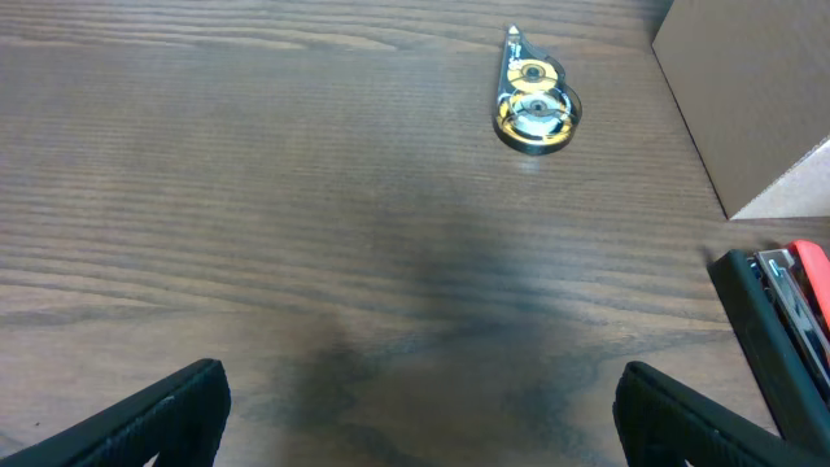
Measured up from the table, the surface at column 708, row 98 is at 23 mm.
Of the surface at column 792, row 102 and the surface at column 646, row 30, the surface at column 792, row 102 is higher.
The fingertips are 82 mm off the table.
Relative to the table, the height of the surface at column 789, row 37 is 74 mm.
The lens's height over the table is 181 mm.
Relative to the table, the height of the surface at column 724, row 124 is 26 mm.
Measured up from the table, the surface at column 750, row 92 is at 46 mm.
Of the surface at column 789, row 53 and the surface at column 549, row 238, the surface at column 549, row 238 is lower.
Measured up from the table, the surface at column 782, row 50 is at 70 mm.
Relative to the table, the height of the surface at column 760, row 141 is 39 mm.
